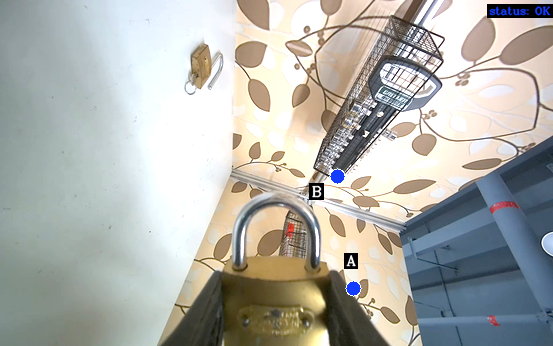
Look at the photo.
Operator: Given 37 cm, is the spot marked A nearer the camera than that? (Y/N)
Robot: N
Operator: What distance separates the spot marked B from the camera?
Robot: 60.1 cm
